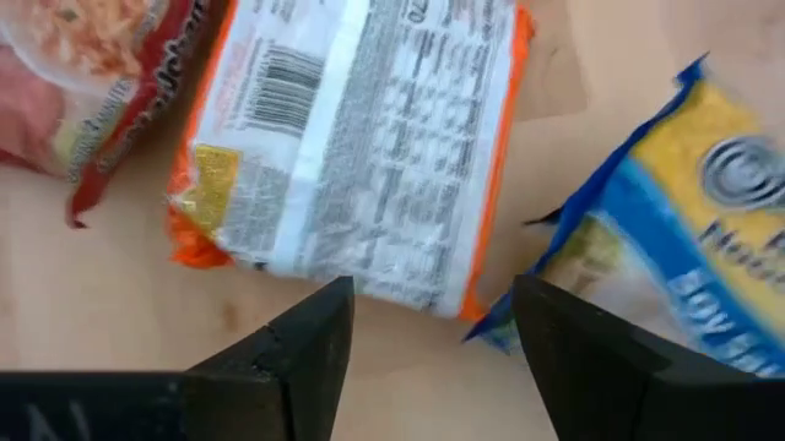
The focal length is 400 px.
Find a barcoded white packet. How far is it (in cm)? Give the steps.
Location: (356, 147)
Endpoints: (197, 103), (502, 163)
Apparent size = √((502 − 197)² + (163 − 103)²) = 311 px
Actual size ≈ 9.6 cm
Depth = focal length × actual size / apparent size = 400 × 9.6 / 311 = 12.3 cm
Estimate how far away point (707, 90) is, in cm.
11.7
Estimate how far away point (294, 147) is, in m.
0.119
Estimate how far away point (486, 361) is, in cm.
15.3
